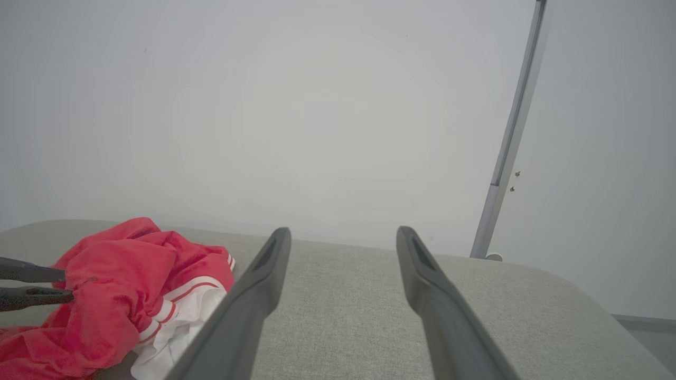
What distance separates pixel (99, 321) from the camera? 19.1 centimetres
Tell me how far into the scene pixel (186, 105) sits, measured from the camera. 51.3 centimetres
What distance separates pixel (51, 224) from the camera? 47.9 centimetres
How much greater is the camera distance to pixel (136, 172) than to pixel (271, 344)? 31.4 centimetres
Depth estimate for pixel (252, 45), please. 47.2 centimetres
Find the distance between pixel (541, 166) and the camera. 57.6 centimetres
